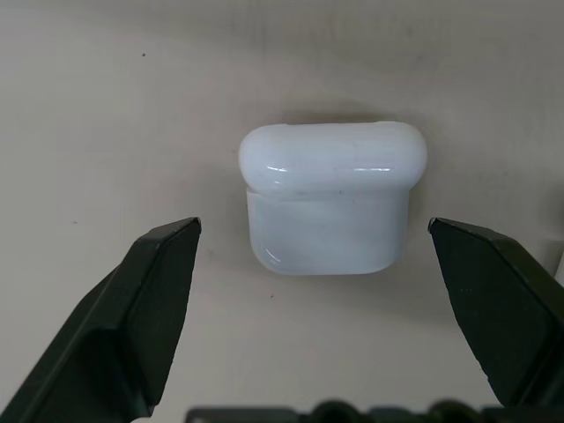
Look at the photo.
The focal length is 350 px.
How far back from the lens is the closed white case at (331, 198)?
The depth is 9.4 cm.

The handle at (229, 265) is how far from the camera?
There isn't a handle in this view.

